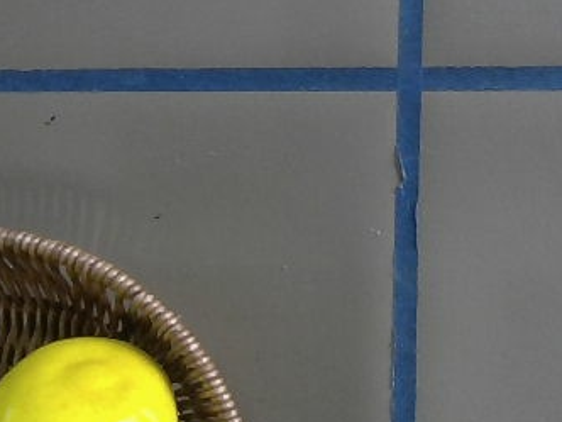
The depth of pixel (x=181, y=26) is 345 mm.
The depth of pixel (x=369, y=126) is 329 mm.
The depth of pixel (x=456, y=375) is 327 mm.
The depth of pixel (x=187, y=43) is 344 mm.
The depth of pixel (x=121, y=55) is 351 mm.
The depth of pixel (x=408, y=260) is 329 mm.
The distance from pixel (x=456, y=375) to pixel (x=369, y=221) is 74 mm.
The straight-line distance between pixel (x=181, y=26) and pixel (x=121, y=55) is 30 mm.
